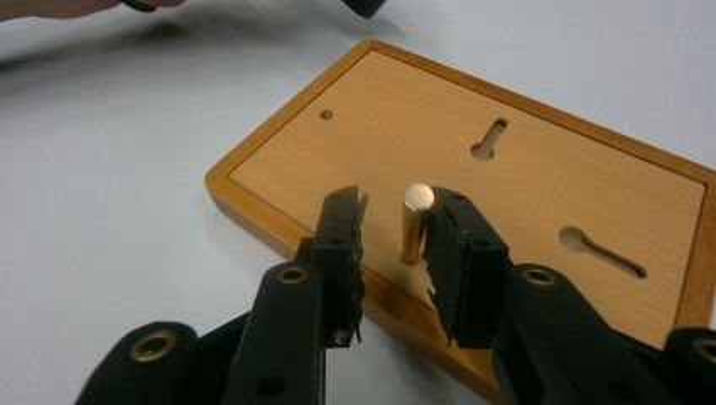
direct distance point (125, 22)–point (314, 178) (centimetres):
20.5
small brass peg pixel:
(414, 221)
